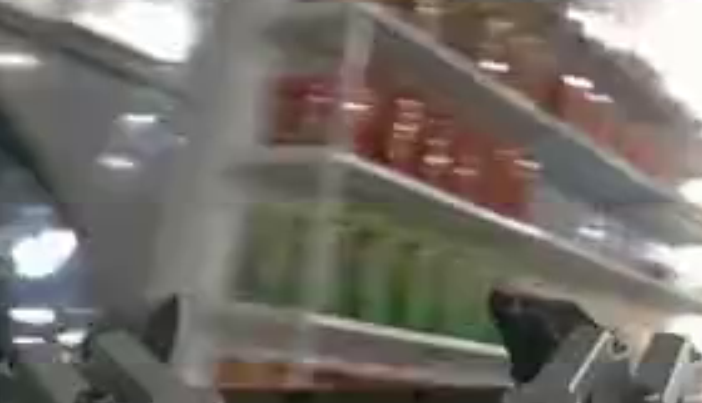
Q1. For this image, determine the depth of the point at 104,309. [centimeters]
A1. Approximately 63.5 cm.

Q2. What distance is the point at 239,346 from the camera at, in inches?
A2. Approximately 72.3 in.

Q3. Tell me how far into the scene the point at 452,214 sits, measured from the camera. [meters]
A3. Approximately 2.053 m.

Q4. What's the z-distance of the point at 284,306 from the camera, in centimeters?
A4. Approximately 173.4 cm.

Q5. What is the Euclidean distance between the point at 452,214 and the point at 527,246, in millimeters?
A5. Approximately 409 mm.

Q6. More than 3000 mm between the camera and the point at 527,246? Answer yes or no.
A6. No.

